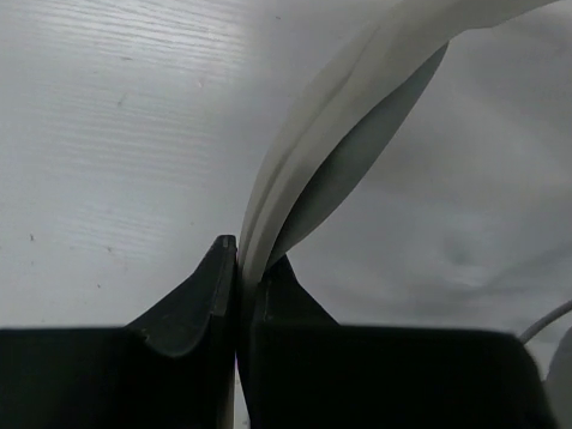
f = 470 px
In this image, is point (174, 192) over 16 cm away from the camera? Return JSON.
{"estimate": true}
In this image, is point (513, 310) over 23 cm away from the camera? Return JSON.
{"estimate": true}
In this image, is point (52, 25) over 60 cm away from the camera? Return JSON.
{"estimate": false}
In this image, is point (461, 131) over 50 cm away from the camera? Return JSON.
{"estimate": false}
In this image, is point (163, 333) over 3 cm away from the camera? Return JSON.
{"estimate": true}
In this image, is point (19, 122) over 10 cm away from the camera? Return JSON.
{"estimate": true}
